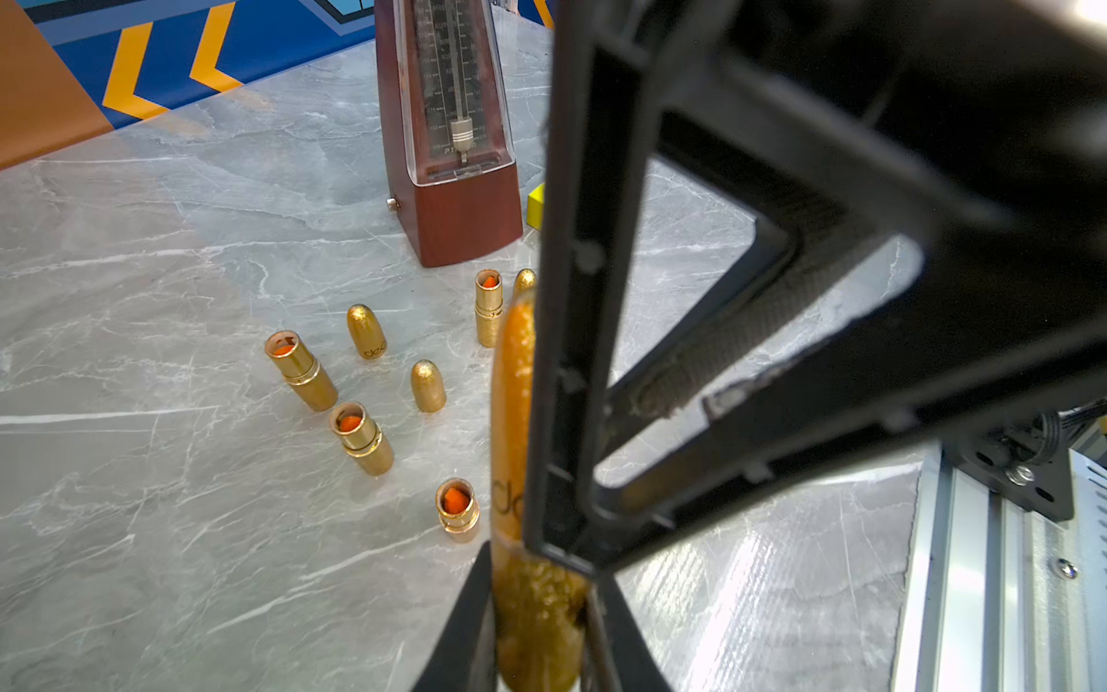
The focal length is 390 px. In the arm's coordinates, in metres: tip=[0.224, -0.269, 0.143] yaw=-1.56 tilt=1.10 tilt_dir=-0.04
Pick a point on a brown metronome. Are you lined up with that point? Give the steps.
Brown metronome: at (444, 104)
Spot straight below the gripper: (515, 602)
Error right in the image ≈ -0.061 m
Error up in the image ≈ 0.247 m
Image right, in the arm's axes = (cos(yaw), sin(yaw)) = (cos(-1.56), sin(-1.56)) = (0.011, -1.000)
Image up, in the arm's axes = (-sin(yaw), cos(yaw)) = (1.000, 0.011)
Move = error right × image right + error up × image up = -0.061 × (0.011, -1.000) + 0.247 × (1.000, 0.011) = (0.246, 0.064) m
New position = tip + move = (0.224, -0.269) + (0.246, 0.064) = (0.470, -0.205) m
Length of the move = √(0.246² + 0.064²) = 0.254 m
Lined up (within 0.02 m)? 0.254 ≥ 0.02, so no
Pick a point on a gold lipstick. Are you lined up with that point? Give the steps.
Gold lipstick: at (305, 376)
Spot straight below the gripper: (515, 602)
Error right in the image ≈ -0.122 m
Error up in the image ≈ 0.096 m
Image right, in the arm's axes = (cos(yaw), sin(yaw)) = (cos(-1.56), sin(-1.56)) = (0.011, -1.000)
Image up, in the arm's axes = (-sin(yaw), cos(yaw)) = (1.000, 0.011)
Move = error right × image right + error up × image up = -0.122 × (0.011, -1.000) + 0.096 × (1.000, 0.011) = (0.095, 0.123) m
New position = tip + move = (0.224, -0.269) + (0.095, 0.123) = (0.319, -0.146) m
Length of the move = √(0.095² + 0.123²) = 0.155 m
Lined up (within 0.02 m)? 0.155 ≥ 0.02, so no
